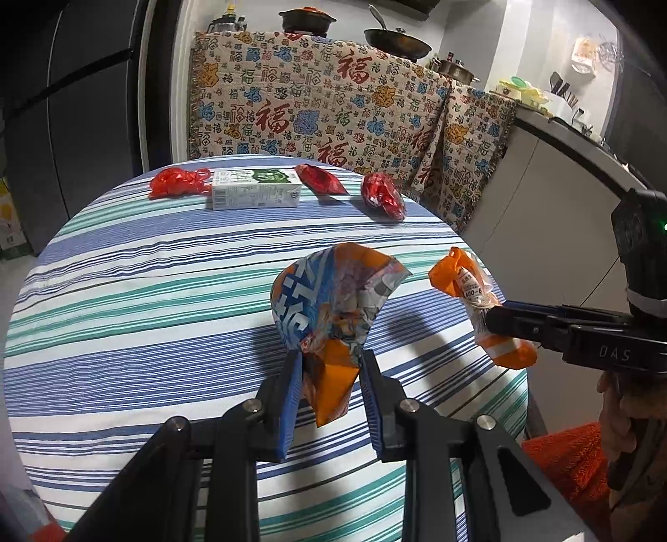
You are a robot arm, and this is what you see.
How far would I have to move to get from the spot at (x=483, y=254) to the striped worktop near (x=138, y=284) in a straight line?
981 mm.
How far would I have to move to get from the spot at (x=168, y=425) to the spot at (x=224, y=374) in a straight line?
112 mm.
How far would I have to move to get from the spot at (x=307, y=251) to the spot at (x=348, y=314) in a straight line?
177 mm.
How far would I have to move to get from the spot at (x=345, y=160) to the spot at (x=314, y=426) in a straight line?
957 mm.
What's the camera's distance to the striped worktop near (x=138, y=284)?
196 mm.
